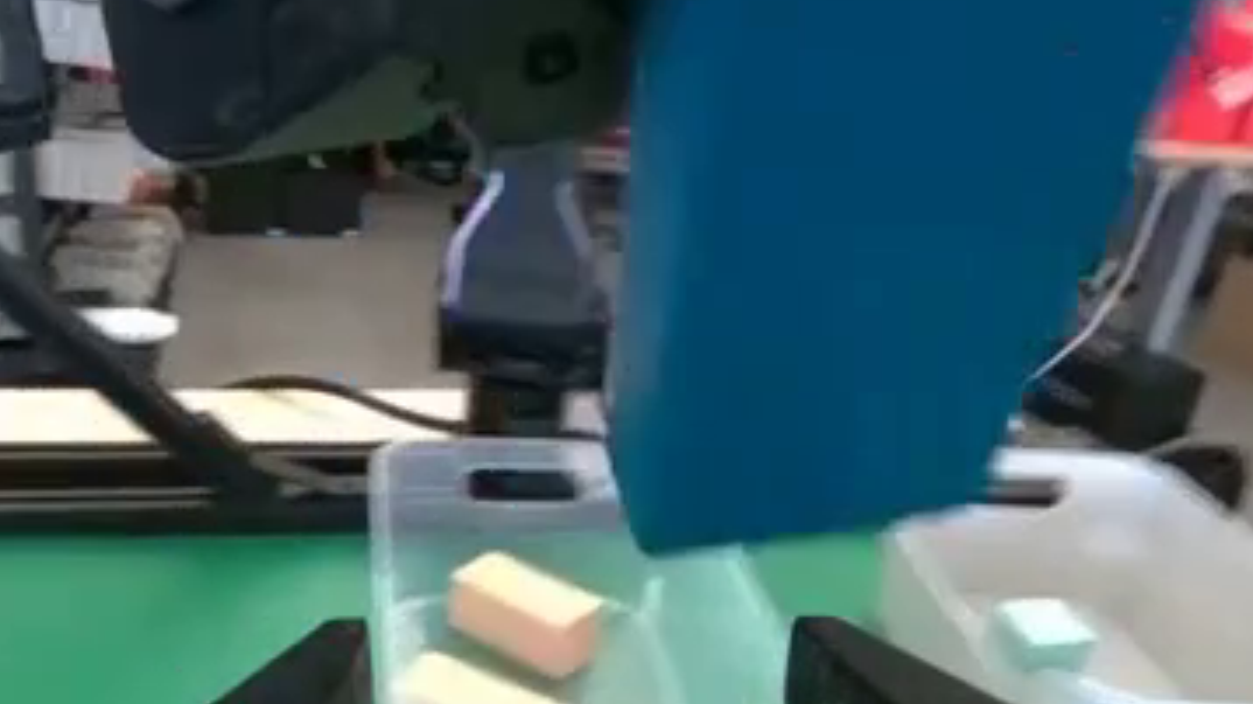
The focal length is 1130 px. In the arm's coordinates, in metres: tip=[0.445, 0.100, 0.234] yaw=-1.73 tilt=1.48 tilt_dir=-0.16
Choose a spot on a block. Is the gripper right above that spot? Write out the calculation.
Block: at (519, 607)
Going straight down, the gripper lands: below the picture
Gap right in the picture ~ 0.011 m
Gap up in the picture ~ 0.309 m
Picture right, in the arm's axes = (cos(yaw), sin(yaw)) = (cos(-1.73), sin(-1.73)) = (-0.159, -0.987)
Picture up, in the arm's axes = (-sin(yaw), cos(yaw)) = (0.987, -0.159)
Move = gap right * picture right + gap up * picture up = 0.011 * (-0.159, -0.987) + 0.309 * (0.987, -0.159) = (0.303, -0.060) m
Goal = tip + move = (0.445, 0.100) + (0.303, -0.060) = (0.748, 0.040) m
Distance to move = sqrt(0.303**2 + (-0.060)**2) = 0.309 m
Lined up (within 0.02 m)? 0.309 >= 0.02, so no
